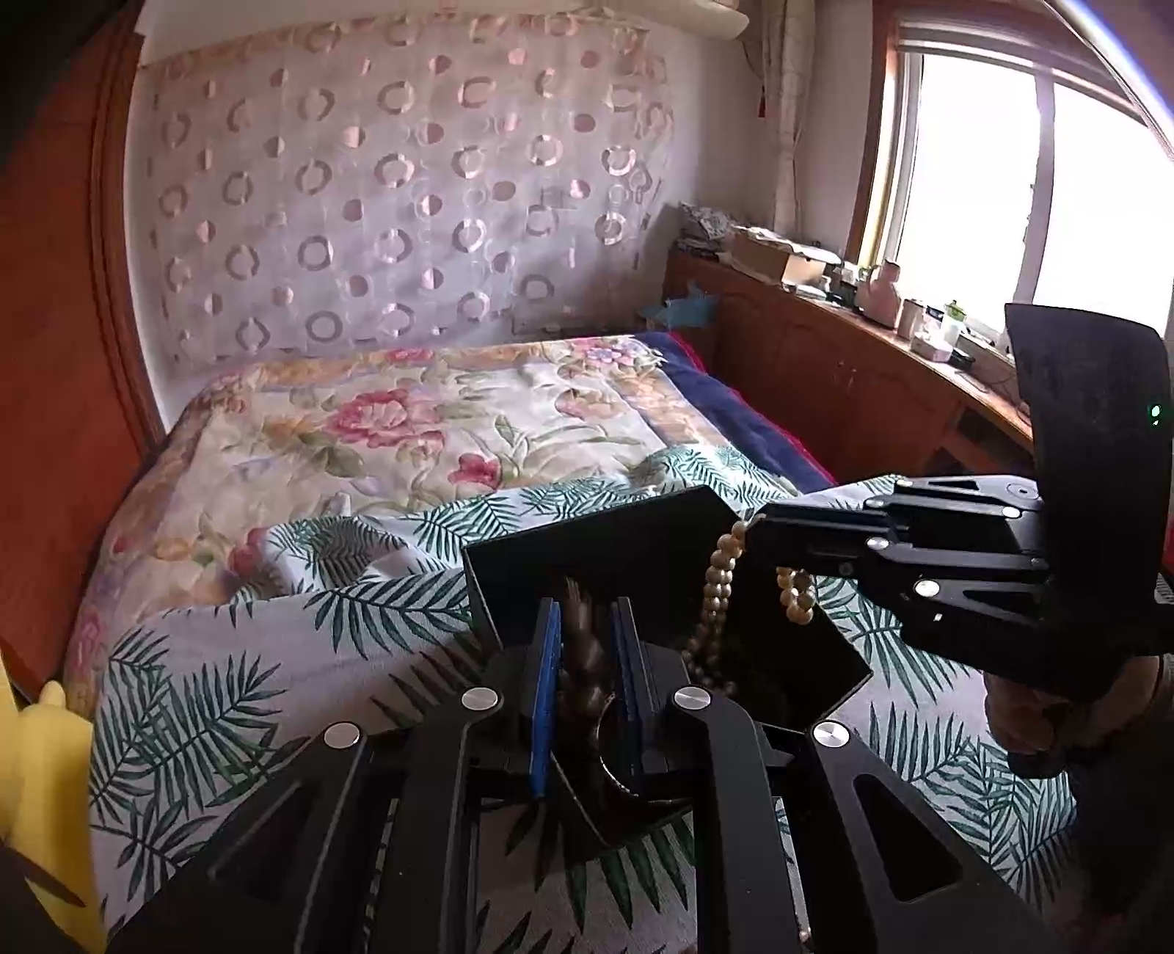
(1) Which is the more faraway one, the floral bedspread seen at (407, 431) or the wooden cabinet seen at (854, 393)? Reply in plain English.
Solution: The wooden cabinet is more distant.
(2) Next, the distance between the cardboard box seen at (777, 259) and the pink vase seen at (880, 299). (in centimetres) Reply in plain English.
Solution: Close to 41.8 centimetres.
